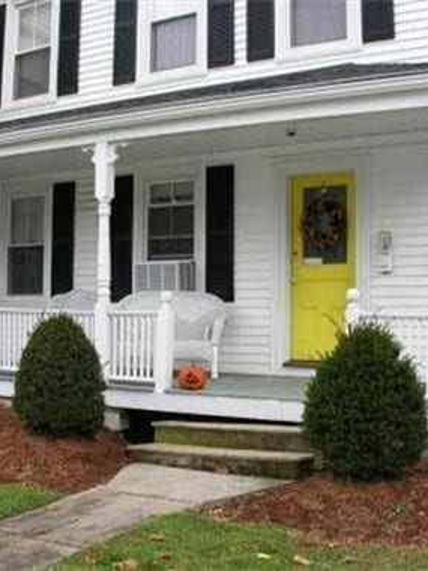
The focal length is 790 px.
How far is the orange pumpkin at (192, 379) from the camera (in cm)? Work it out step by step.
Edges: (176, 377), (208, 377)
Real size ≈ 32.2 cm
Size in pixels = 208 - 176 = 32 px
Distance = focal length * real size / size in pixels = 790 * 32.2 / 32 = 794.9 cm
